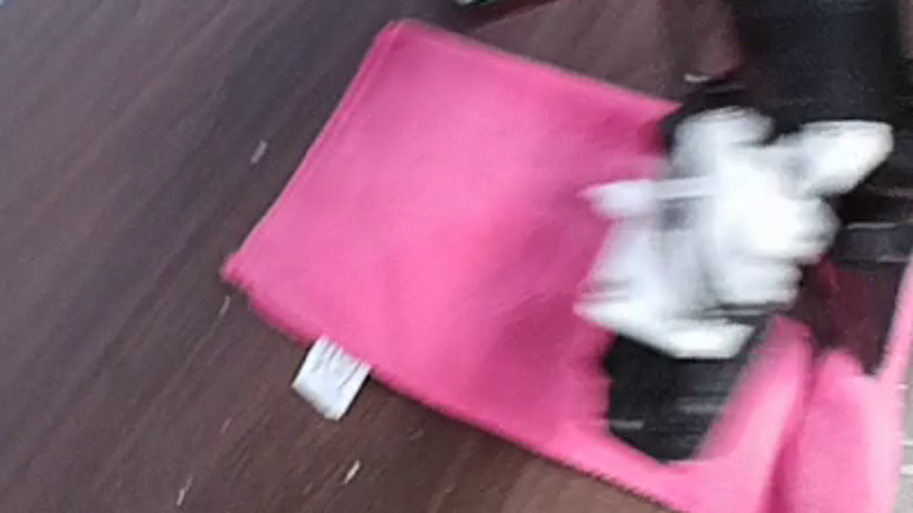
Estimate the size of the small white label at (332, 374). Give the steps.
Actual size ~ 2.5 cm
Edges: (313, 406), (345, 353)
Size in the image = sqrt((345 - 313)**2 + (406 - 353)**2) = 62 px
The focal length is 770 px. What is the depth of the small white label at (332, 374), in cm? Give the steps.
Distance = focal length * actual size / size in the image = 770 * 2.5 / 62 = 31.0 cm
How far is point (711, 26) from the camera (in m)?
0.184
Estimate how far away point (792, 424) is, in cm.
22.7
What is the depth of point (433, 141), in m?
0.333
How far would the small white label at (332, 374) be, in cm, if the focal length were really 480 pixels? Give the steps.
Distance = focal length * actual size / size in the image = 480 * 2.5 / 62 = 19.4 cm
